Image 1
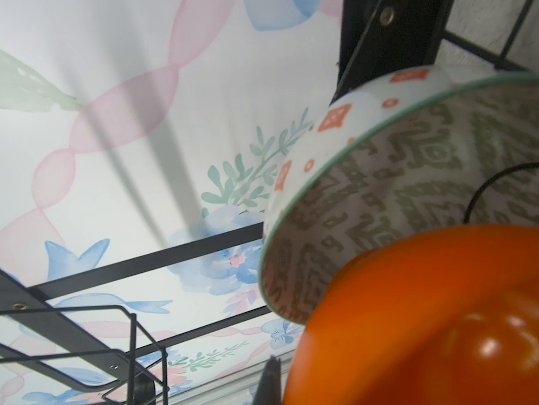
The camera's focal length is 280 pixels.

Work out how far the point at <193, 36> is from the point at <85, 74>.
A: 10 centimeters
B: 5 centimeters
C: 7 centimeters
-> C
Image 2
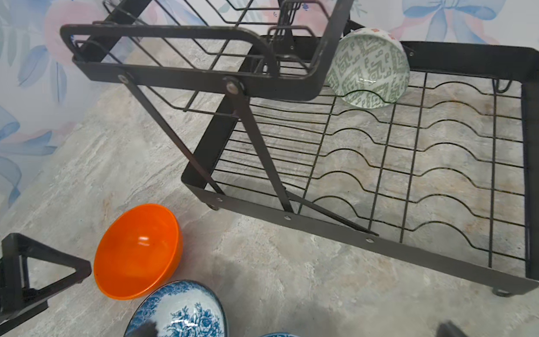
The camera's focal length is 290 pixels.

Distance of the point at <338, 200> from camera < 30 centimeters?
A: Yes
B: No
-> B
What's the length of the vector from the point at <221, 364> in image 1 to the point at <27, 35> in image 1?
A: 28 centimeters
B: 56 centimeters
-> B
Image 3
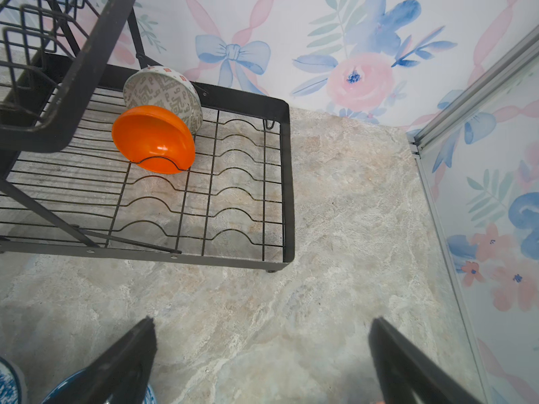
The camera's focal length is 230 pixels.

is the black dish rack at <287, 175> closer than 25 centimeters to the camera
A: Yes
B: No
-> B
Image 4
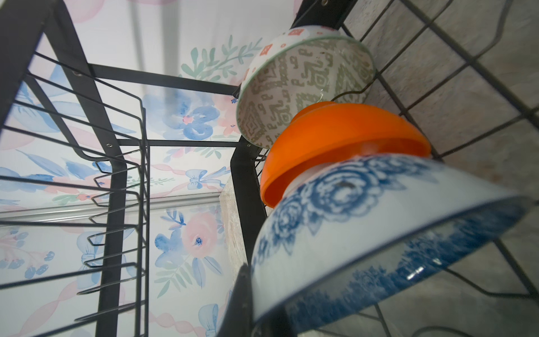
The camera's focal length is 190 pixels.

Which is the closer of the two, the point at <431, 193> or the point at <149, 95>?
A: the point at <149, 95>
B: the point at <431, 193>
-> B
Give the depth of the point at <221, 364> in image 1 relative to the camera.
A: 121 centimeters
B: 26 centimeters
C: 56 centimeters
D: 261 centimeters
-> C
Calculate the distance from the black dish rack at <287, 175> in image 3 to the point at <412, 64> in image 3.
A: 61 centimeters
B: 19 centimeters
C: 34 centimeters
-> C
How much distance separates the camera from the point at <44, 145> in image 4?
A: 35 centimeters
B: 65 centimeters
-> A
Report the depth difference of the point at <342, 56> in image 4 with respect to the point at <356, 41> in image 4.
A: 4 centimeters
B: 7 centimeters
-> A
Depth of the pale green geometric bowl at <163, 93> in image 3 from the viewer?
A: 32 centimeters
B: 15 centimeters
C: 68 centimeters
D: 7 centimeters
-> A
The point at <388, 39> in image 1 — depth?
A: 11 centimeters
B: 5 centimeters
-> A
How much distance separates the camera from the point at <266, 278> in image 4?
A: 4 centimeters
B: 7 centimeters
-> B
